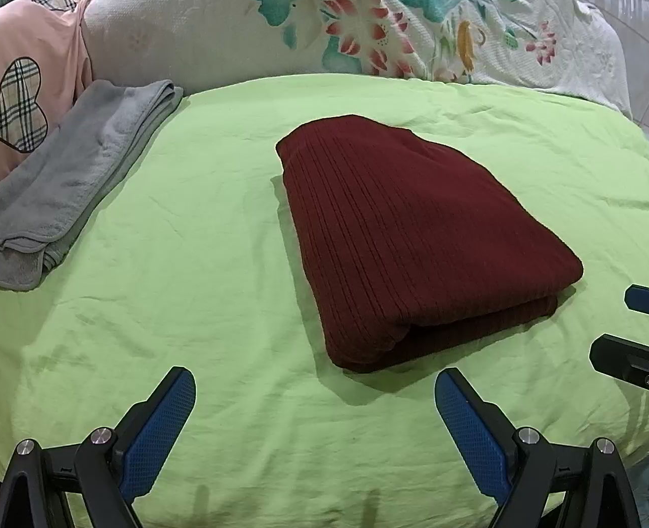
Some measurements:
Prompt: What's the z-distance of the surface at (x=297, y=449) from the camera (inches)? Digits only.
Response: 6.7

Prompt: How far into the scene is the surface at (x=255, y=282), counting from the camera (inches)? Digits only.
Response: 10.3

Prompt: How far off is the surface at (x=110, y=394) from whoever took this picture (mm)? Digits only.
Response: 189

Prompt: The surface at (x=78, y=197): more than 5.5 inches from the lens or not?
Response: Yes

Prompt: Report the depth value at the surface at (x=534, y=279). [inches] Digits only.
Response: 8.0

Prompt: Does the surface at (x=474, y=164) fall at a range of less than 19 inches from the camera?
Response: Yes

